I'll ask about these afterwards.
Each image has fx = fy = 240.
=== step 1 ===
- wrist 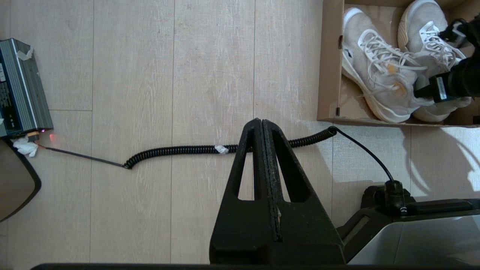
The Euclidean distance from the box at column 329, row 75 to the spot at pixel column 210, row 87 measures 11.7 in.
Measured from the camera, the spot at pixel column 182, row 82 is 24.7 in away.
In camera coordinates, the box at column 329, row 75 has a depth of 23.1 in.
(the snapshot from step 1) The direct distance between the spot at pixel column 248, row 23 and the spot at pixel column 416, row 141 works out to 21.3 in.
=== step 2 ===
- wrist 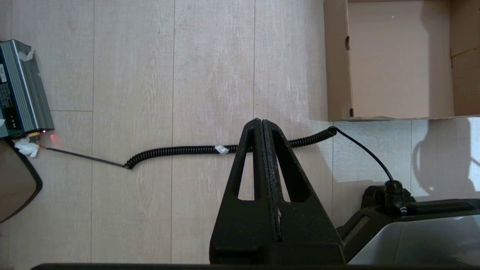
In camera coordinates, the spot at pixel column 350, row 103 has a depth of 19.8 in.
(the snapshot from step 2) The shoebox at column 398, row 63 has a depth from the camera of 24.8 in.
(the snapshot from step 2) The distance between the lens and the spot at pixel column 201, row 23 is 24.8 in.
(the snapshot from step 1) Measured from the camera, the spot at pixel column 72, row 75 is 24.3 in away.
